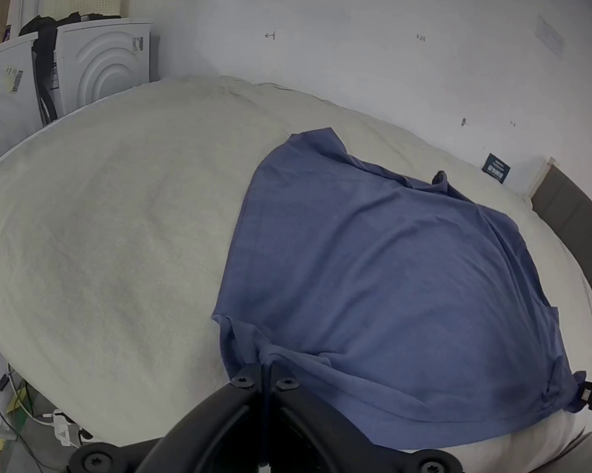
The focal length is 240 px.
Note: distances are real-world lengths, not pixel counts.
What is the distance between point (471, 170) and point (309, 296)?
106.7 cm

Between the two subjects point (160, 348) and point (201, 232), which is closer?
point (160, 348)

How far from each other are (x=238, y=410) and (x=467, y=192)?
2.416 feet

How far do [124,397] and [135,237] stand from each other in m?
0.151

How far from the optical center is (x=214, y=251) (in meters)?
0.217

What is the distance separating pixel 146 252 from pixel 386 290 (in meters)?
0.235

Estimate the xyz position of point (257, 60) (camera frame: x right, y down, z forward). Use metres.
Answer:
(-0.158, -0.838, 0.943)

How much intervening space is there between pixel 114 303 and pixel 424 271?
31.9 centimetres

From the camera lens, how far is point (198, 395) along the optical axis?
0.128m

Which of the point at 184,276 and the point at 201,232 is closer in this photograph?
the point at 184,276

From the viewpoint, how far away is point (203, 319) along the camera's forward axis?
0.168m

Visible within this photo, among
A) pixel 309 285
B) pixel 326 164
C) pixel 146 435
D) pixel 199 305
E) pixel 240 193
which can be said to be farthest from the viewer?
pixel 326 164

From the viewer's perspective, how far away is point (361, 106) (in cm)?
100.4

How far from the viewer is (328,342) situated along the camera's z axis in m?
0.176

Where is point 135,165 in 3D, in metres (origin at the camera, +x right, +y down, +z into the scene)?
(-0.229, -0.110, 0.289)

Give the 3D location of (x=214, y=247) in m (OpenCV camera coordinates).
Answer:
(-0.077, 0.009, 0.220)

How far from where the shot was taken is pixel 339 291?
213 millimetres

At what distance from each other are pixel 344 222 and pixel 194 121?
0.380 meters

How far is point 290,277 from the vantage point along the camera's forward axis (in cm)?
21.3

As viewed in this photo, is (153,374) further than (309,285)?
No

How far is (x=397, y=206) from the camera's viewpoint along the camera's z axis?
344mm

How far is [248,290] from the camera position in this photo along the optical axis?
194 millimetres

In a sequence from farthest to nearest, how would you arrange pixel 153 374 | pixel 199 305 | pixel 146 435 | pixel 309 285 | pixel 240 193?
pixel 240 193, pixel 309 285, pixel 199 305, pixel 153 374, pixel 146 435
